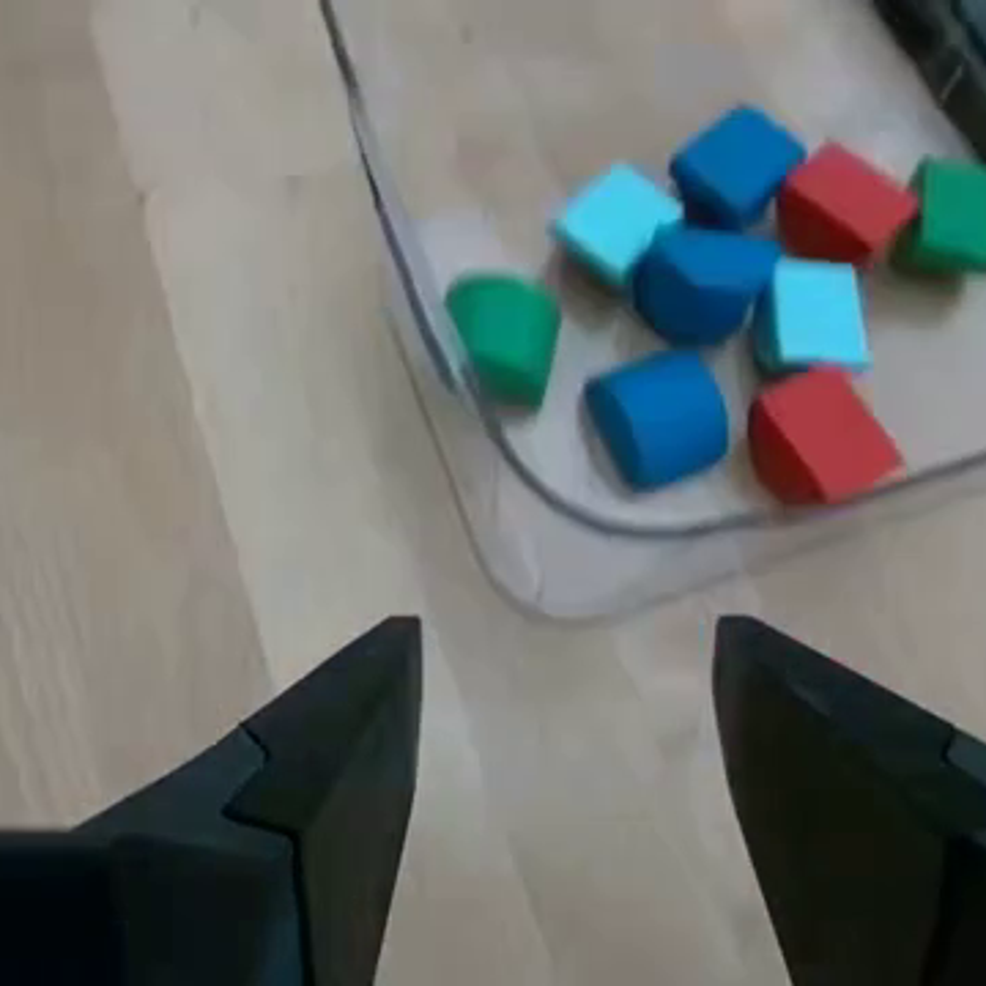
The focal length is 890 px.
Suppose a robot drags the blue block at pixel (x=658, y=412) a little to the left. Relative to the image, is that away from the centre or toward the centre?
A. toward the centre
B. away from the centre
A
If the arm picks up the red block at pixel (x=817, y=436) and sets it down on the blue block at pixel (x=658, y=412), is its sideways motion in the image rightward?
A. no
B. yes
A
Should a centred tool travel towards or away from the right side of the frame to grab the red block at pixel (x=817, y=436)?
A. away from
B. towards
B
